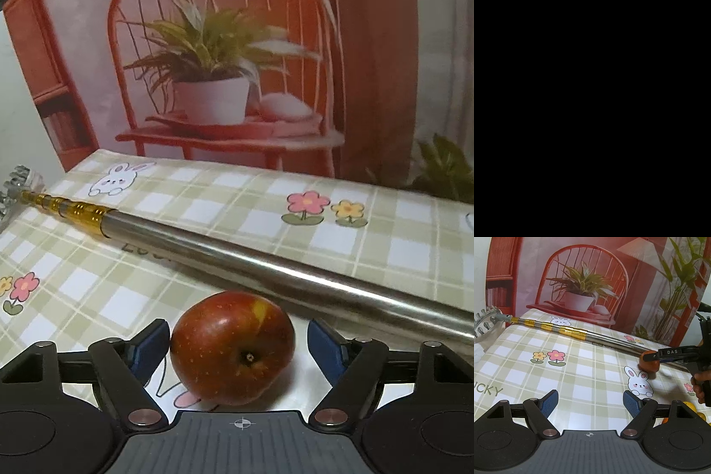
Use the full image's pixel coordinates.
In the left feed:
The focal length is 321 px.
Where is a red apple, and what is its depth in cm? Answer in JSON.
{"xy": [232, 345], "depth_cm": 14.6}
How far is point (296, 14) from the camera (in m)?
0.342
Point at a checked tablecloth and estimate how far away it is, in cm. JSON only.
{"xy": [380, 216], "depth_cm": 26.7}
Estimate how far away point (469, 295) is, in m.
0.190
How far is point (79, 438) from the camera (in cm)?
4.7
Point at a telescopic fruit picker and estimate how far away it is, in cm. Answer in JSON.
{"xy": [296, 269], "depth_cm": 20.3}
